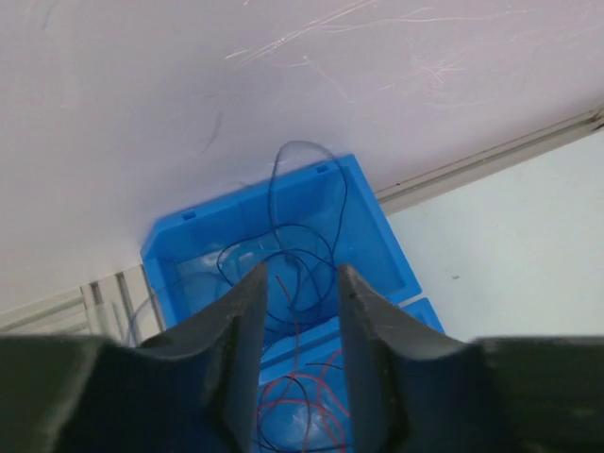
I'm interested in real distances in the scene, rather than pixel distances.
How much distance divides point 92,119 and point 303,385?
326 millimetres

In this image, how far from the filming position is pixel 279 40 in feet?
0.668

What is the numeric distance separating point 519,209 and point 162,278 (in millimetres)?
452

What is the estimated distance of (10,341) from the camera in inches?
1.38

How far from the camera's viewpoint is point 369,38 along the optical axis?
23.1 centimetres

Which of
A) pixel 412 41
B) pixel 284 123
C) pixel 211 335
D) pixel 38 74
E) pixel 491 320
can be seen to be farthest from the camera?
pixel 491 320

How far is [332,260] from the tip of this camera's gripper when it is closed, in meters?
0.299

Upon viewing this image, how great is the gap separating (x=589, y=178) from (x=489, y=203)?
158 millimetres

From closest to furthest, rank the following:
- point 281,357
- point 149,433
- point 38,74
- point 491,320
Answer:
point 149,433, point 38,74, point 281,357, point 491,320

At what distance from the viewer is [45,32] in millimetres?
151

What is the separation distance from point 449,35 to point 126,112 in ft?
0.730

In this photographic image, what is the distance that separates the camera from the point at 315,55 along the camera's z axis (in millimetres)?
226

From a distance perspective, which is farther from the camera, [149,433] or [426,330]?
[426,330]

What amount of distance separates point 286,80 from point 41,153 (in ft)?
0.498

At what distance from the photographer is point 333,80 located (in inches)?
10.09

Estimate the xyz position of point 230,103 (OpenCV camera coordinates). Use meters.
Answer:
(-0.048, -0.081, 0.235)

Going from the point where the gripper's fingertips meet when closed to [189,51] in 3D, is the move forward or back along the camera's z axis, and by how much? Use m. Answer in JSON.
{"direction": "forward", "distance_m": 0.037}

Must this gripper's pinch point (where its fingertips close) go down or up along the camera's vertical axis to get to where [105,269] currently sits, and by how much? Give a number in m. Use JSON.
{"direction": "down", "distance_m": 0.026}

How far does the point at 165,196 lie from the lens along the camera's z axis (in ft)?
1.016

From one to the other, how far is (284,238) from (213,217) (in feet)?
0.384

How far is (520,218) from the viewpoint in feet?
1.583

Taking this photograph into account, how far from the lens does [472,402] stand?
0.038m

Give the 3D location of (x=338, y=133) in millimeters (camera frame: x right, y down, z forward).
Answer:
(29, -85, 328)

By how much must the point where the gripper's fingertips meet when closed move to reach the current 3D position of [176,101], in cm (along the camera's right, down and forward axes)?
(-7.3, -9.3, 6.5)

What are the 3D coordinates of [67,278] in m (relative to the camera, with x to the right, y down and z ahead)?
(-0.250, 0.052, 0.383)

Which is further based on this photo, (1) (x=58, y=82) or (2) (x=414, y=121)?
(2) (x=414, y=121)

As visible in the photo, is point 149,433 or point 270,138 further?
point 270,138
